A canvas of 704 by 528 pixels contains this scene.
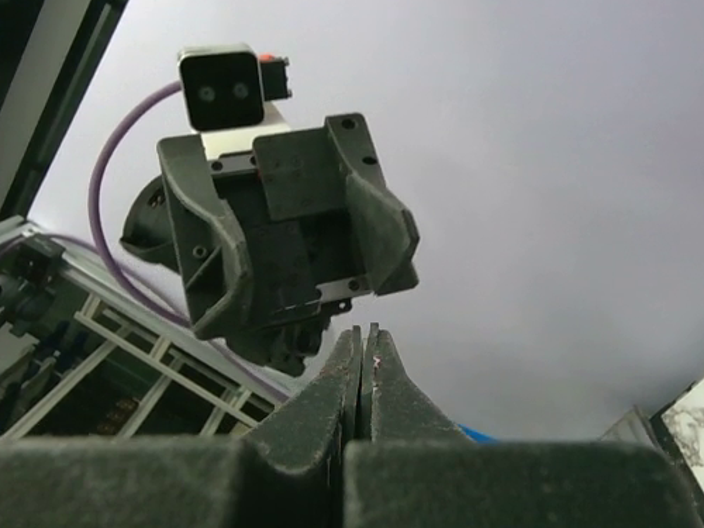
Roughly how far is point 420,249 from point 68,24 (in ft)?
7.710

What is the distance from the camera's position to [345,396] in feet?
0.320

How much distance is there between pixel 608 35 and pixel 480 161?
0.210 meters

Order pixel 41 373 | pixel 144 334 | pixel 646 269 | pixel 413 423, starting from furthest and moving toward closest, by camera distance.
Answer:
pixel 144 334
pixel 41 373
pixel 646 269
pixel 413 423

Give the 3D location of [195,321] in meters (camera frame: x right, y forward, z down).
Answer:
(-0.071, 0.257, 0.026)

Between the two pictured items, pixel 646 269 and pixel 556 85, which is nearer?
pixel 556 85

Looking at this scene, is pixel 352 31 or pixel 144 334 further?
pixel 144 334

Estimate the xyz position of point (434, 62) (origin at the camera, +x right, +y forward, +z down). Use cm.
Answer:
(10.2, 67.7, -24.8)

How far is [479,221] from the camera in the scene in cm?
75.0

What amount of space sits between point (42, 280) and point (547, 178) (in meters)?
0.696

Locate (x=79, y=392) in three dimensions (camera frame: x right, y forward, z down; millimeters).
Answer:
(-1195, 2498, 564)

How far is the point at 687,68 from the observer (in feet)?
2.089

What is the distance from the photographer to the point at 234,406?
8.847 feet

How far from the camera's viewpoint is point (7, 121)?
2650 millimetres

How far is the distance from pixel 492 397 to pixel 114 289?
23.45 inches

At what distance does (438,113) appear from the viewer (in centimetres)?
70.1

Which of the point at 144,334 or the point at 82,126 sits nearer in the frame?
the point at 82,126

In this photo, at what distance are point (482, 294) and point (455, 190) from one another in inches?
6.34

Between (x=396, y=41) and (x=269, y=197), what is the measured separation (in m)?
0.464

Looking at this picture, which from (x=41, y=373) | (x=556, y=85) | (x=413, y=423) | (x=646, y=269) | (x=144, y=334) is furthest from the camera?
(x=144, y=334)

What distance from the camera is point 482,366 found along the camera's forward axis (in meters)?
0.840

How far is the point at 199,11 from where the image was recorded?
0.696 metres

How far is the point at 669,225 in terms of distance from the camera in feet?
2.338
